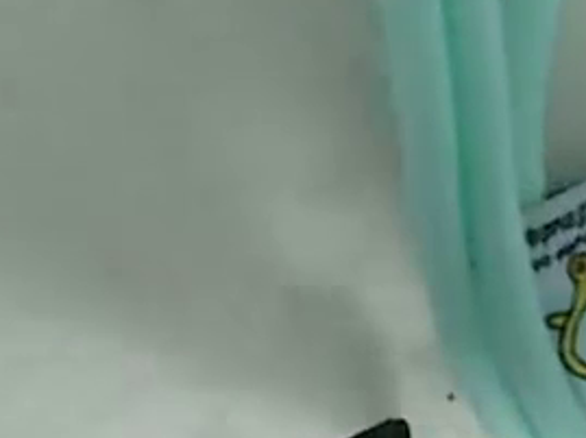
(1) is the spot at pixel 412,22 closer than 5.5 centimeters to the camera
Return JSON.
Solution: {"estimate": false}
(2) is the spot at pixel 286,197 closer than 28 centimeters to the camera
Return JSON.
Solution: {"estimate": true}
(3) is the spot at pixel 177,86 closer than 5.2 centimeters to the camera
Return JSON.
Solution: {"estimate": false}
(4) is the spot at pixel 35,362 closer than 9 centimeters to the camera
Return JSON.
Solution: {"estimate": false}
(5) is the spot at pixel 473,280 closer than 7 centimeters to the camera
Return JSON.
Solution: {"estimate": false}
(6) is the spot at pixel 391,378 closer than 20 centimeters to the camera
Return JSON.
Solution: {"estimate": true}
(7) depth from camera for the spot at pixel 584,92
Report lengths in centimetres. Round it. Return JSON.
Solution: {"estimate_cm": 12}
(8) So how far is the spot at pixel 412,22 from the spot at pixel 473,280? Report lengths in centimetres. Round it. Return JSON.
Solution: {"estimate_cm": 3}
